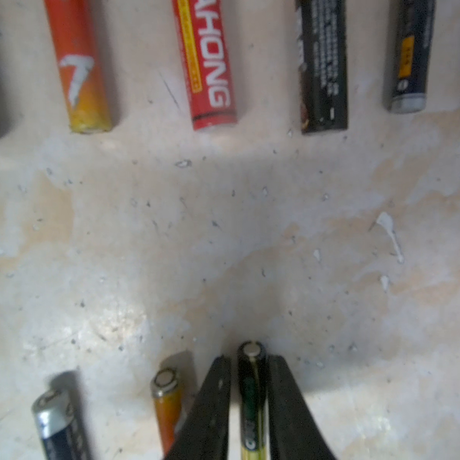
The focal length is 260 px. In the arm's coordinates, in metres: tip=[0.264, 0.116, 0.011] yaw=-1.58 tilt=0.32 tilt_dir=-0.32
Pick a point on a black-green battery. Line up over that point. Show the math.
Black-green battery: pixel (252, 402)
Going straight down, the gripper lands at: (250, 375)
Error right in the picture ~ 0.000 m
Error up in the picture ~ -0.006 m
Picture right, in the arm's axes = (cos(yaw), sin(yaw)) = (cos(-1.58), sin(-1.58)) = (-0.009, -1.000)
Picture up, in the arm's axes = (-sin(yaw), cos(yaw)) = (1.000, -0.009)
Move = error right * picture right + error up * picture up = 0.000 * (-0.009, -1.000) + (-0.006) * (1.000, -0.009) = (-0.006, 0.000) m
Goal = tip + move = (0.264, 0.116) + (-0.006, 0.000) = (0.258, 0.116) m
Distance to move = sqrt((-0.006)**2 + 0.000**2) = 0.006 m
Lined up before the move (within 0.02 m)? 0.006 < 0.02, so yes
